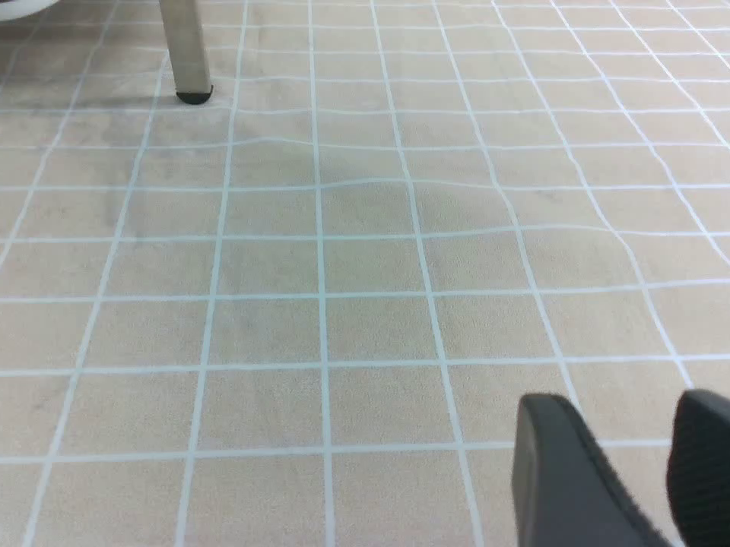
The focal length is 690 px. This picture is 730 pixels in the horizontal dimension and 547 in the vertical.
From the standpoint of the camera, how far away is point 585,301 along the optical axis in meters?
0.327

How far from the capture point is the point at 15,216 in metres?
0.367

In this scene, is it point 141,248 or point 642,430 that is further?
point 141,248

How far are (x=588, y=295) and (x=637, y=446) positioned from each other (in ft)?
0.274

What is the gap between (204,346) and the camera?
0.304m

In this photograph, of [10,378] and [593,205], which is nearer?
[10,378]

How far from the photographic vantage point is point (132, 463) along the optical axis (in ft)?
0.855

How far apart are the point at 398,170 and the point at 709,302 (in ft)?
0.585

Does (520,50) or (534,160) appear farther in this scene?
(520,50)

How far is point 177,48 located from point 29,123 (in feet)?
0.349

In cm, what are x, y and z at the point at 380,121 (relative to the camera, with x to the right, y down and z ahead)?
(1.0, -9.9, 44.9)

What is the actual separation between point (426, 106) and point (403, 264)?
15.9cm

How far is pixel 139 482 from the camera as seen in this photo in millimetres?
255

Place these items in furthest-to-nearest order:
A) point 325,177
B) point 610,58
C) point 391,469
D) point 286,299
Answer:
point 610,58, point 325,177, point 286,299, point 391,469

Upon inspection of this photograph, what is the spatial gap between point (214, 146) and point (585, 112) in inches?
9.44

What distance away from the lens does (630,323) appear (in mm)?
317

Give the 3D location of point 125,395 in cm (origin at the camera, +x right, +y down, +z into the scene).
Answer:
(-9.9, 5.1, 28.3)

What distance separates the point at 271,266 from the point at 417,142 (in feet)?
0.460

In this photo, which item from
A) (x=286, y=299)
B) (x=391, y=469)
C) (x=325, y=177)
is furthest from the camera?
(x=325, y=177)

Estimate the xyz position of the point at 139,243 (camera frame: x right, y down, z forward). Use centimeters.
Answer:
(-11.7, -1.6, 35.4)

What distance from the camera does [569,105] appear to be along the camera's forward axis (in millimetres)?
465

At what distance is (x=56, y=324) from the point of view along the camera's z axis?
12.26 inches

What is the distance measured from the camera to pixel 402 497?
25.1 centimetres
